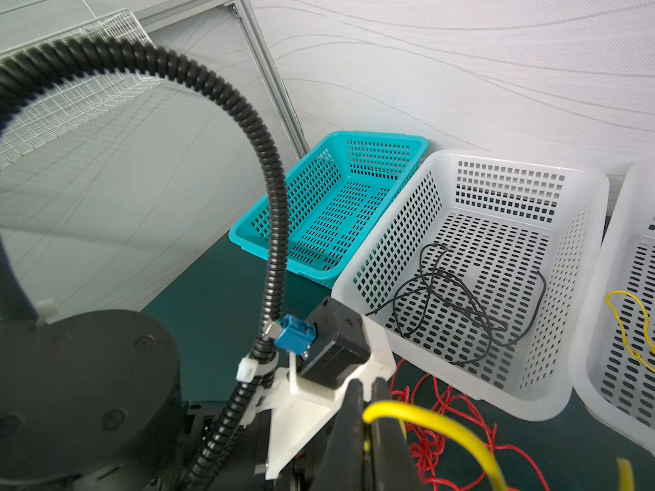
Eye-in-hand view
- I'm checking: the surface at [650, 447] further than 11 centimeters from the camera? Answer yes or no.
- yes
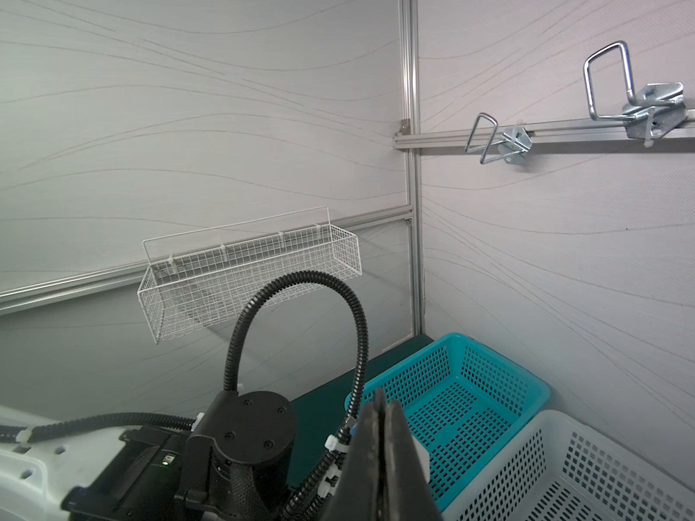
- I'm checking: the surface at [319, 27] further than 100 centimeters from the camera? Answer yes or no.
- no
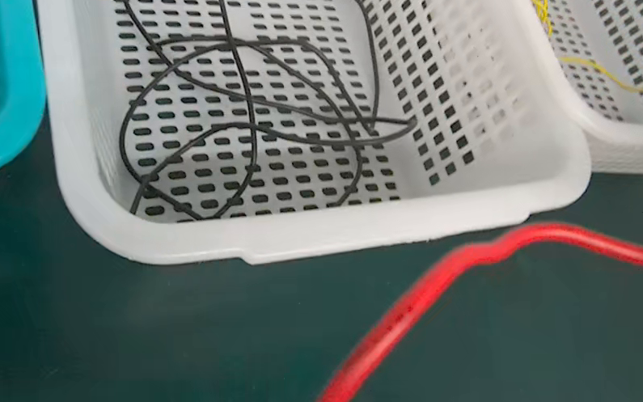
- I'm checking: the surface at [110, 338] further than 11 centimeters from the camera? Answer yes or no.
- yes
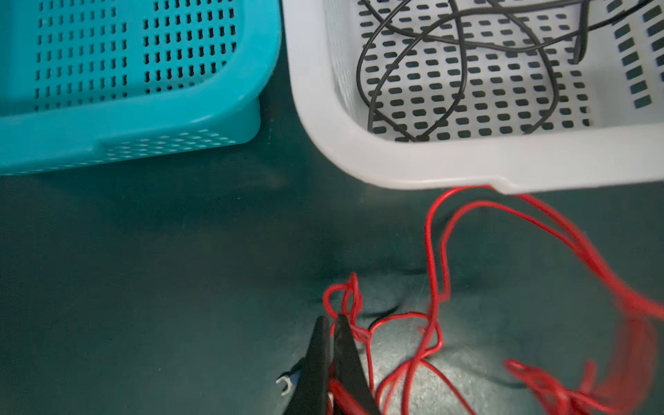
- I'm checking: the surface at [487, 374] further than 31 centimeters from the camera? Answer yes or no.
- no
